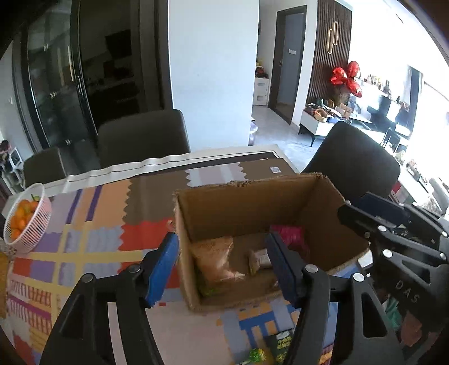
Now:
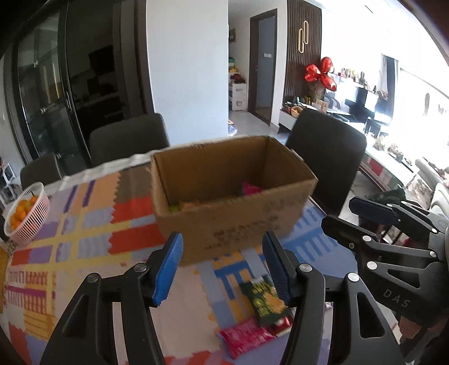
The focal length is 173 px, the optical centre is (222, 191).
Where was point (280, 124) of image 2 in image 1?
[301, 125]
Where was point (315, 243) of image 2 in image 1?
hidden
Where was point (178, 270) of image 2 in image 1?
[199, 319]
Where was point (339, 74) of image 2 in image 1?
[364, 80]
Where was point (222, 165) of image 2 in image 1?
[262, 204]
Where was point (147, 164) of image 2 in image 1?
[162, 174]
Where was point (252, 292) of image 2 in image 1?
[277, 348]
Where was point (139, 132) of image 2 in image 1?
[154, 129]
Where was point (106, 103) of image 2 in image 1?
[122, 87]
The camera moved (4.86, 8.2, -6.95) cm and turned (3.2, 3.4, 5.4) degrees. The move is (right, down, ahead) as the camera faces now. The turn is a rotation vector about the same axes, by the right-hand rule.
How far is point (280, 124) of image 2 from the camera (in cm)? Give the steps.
In image 1: (301, 125)
Lens distortion: too large to triangulate
Estimated depth: about 239.0 cm
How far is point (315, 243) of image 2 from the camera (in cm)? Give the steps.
In image 1: hidden, so can't triangulate
Estimated depth: about 31.1 cm
